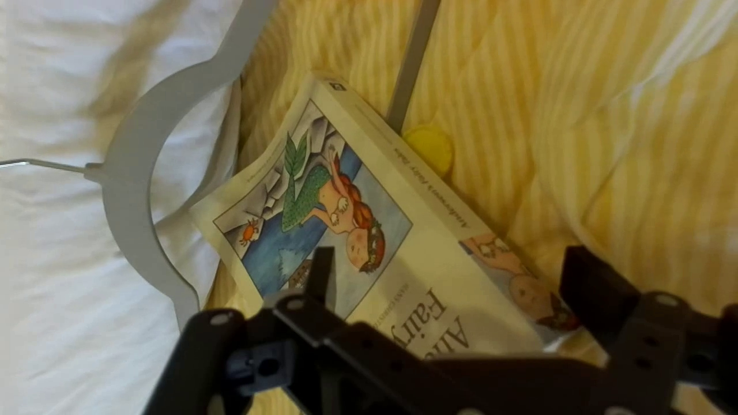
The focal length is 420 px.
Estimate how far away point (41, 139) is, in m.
0.194
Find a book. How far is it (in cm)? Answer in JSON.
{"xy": [339, 189], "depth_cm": 21.5}
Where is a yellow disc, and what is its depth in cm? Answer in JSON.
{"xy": [429, 142], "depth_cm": 21.9}
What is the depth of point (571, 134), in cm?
16.8
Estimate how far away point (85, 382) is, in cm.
26.4
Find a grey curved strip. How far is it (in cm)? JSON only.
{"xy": [165, 104], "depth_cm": 19.5}
